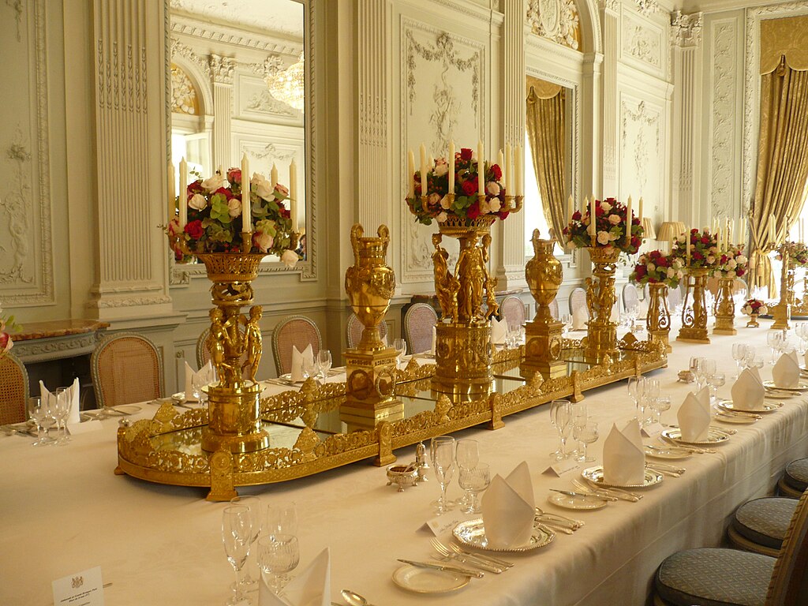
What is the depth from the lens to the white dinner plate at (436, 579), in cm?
145.0
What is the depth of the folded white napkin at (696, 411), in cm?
241.6
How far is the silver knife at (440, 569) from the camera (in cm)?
148.4
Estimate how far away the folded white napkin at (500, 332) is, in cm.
448.0
